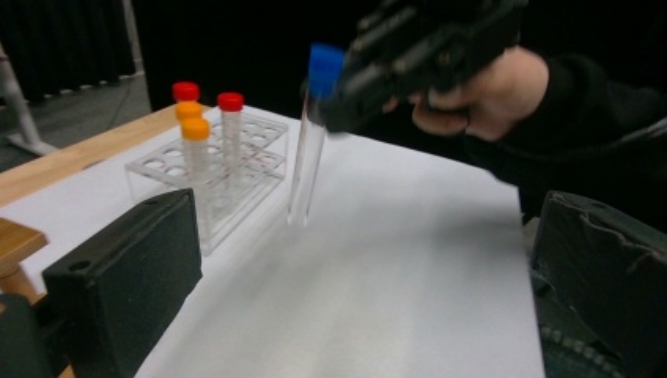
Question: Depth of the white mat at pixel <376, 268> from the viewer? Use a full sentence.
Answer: The camera is separated from the white mat at pixel <376, 268> by 32.3 cm.

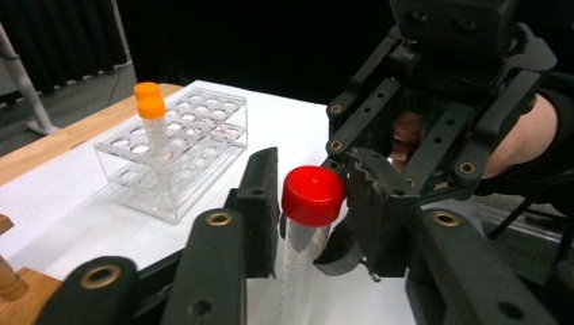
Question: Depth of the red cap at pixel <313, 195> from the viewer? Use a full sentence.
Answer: The camera is separated from the red cap at pixel <313, 195> by 9.6 cm.

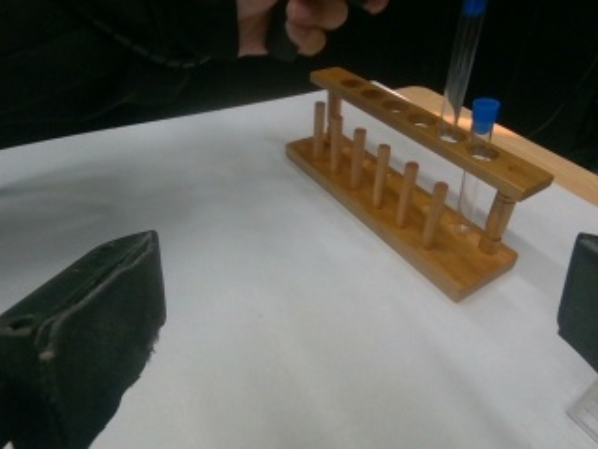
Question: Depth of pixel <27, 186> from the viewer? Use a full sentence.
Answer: The camera is separated from pixel <27, 186> by 39.7 cm.

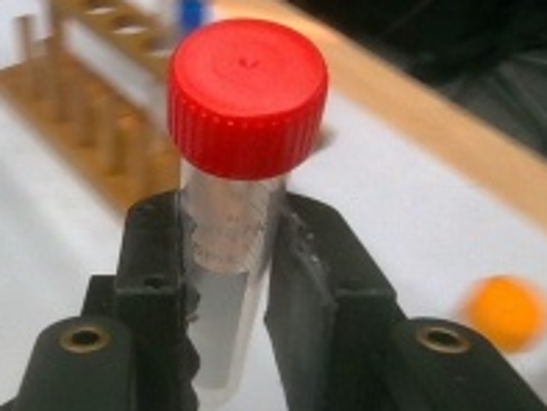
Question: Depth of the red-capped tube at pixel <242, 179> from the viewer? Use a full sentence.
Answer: The camera is separated from the red-capped tube at pixel <242, 179> by 6.8 cm.

